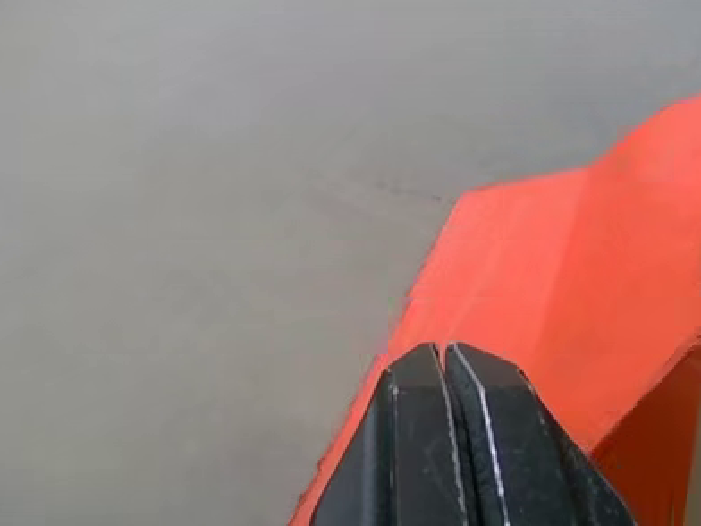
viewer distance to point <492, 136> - 214 mm
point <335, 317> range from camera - 161 mm
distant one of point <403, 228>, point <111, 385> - point <403, 228>
